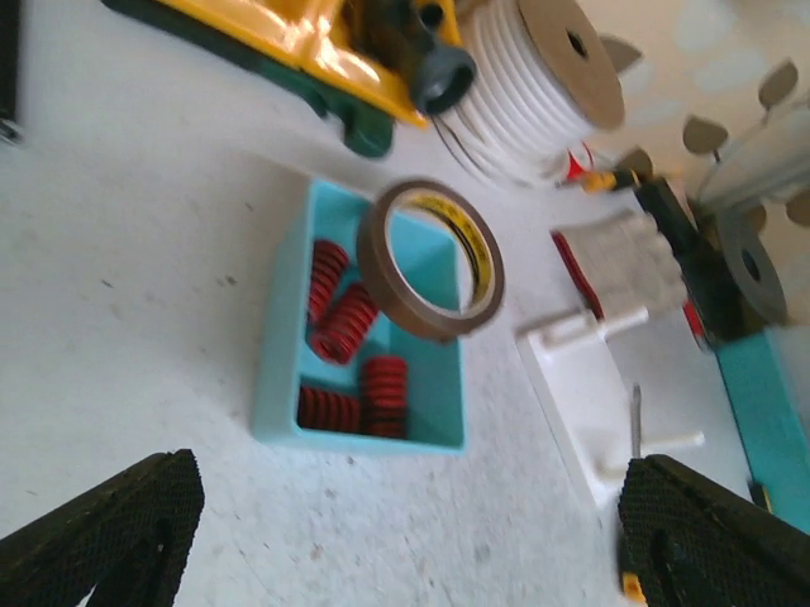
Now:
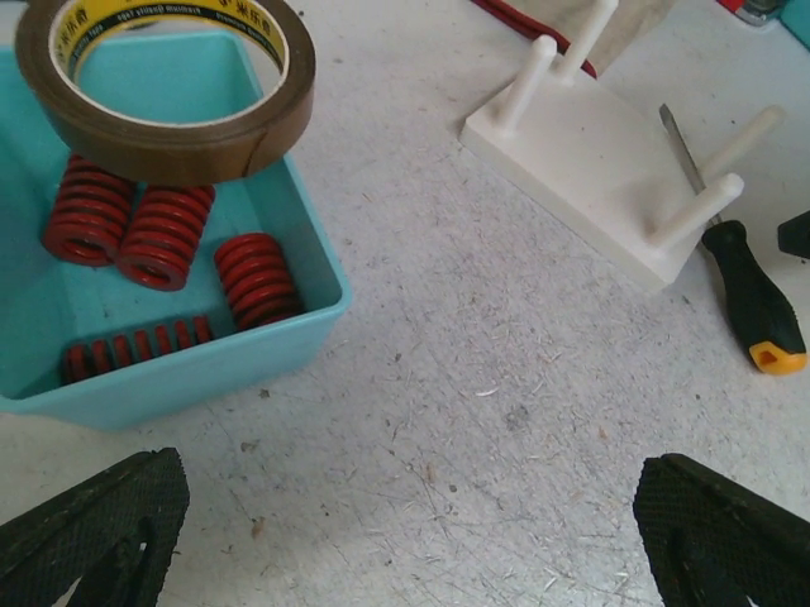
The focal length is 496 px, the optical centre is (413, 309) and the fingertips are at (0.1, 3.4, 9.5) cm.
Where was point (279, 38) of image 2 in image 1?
[488, 272]
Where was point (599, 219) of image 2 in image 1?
[574, 441]
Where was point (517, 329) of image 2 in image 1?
[502, 491]
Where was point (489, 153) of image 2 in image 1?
[530, 361]
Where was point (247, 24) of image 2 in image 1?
[470, 245]
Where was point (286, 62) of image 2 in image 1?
[488, 296]
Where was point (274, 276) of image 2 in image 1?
[400, 393]
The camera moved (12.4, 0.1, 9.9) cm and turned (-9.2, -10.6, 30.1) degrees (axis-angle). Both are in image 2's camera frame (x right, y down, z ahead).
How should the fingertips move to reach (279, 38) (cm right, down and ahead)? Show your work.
In image 1: (488, 272)
Lens distortion: small
Without the rotation = (488, 272) rotated by (9.2, 10.6, -30.1) degrees = (532, 130)
Shift in x = 532 - 279 = 253 px
Pixels from centre = 532 - 413 = 119 px
Depth = (focal length · move right - pixels from centre · move ahead) / shift = (496 · 12.4 - 119 · 9.9) / 253 = (6150.4 - 1178.1) / 253 = 4972.3 / 253 = 19.7 cm
Right of the camera ≈ -5.4 cm
Down from the camera ≈ -11.0 cm
Offset = (right, down, depth) - fingertips = (-5.4, -11.0, 19.7) - (0.1, 3.4, 9.5) = (-5.5, -14.4, 10.2) cm
Between the fingers? no
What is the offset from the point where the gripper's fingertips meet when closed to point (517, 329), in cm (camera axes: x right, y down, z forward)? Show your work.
In image 1: (502, 491)
Lens distortion: small
Without the rotation = (502, 491) rotated by (9.2, 10.6, -30.1) degrees = (655, 323)
Shift in x = 655 - 517 = 138 px
Pixels from centre = 655 - 413 = 242 px
Depth = (focal length · move right - pixels from centre · move ahead) / shift = (496 · 12.4 - 242 · 9.9) / 138 = (6150.4 - 2395.8) / 138 = 3754.6 / 138 = 27.2 cm
Right of the camera = (x - centre x) · depth / focal length = (517 - 413) · 27.2 / 496 = 5.7 cm
Down from the camera = (y - centre y) · depth / focal length = (329 - 309) · 27.2 / 496 = 1.1 cm
Offset = (right, down, depth) - fingertips = (5.7, 1.1, 27.2) - (0.1, 3.4, 9.5) = (5.6, -2.3, 17.7) cm
Between the fingers? no
